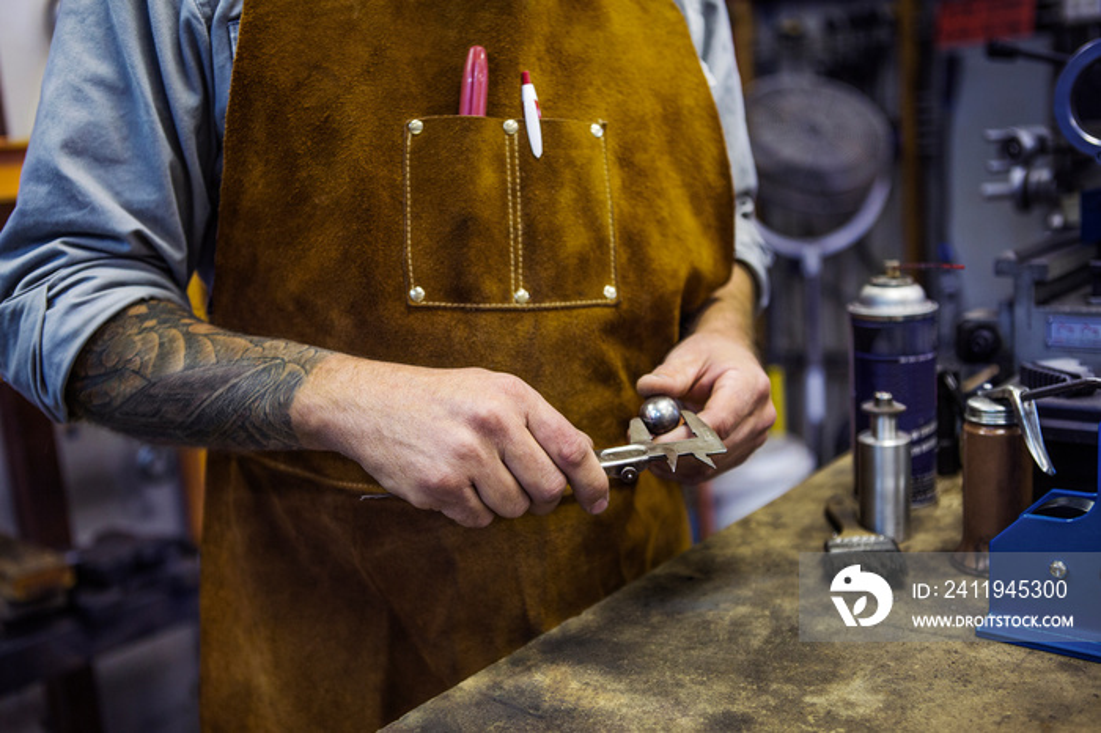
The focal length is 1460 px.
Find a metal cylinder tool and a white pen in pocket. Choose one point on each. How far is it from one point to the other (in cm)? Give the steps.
Metal cylinder tool: pixel (884, 469), depth ≈ 114.2 cm
White pen in pocket: pixel (532, 114), depth ≈ 106.0 cm
Difference across the image ≈ 38.1 cm
Depth difference = 114.2 − 106.0 = 8.2 cm
Distance = √(difference across the image² + depth difference²) = √(38.1² + 8.2²) = 39.0 cm
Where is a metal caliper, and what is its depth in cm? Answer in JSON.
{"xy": [651, 450], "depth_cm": 99.8}
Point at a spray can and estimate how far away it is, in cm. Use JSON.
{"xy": [898, 365], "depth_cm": 120.2}
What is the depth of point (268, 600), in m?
1.119
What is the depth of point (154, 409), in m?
1.036
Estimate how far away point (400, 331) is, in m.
1.061
